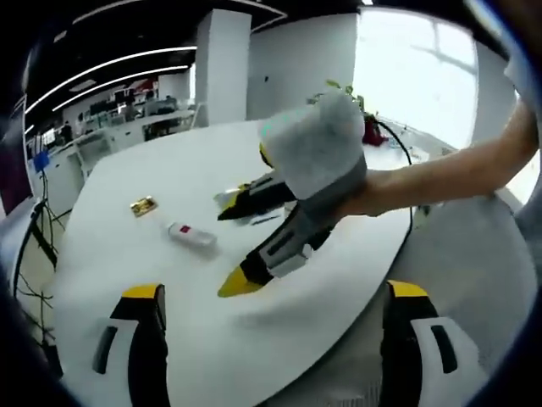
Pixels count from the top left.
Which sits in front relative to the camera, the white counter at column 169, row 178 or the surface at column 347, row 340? The surface at column 347, row 340 is nearer.
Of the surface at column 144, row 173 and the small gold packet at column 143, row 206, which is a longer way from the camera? The more distant is the surface at column 144, row 173.
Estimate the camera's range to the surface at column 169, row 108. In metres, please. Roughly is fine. Around 2.28 m.
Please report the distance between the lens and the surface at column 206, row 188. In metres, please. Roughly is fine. About 0.41 m from the camera.
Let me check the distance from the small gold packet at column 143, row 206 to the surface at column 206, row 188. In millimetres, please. Roughly 164 mm in a straight line.
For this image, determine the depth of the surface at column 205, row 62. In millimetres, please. Estimated at 1992 mm.
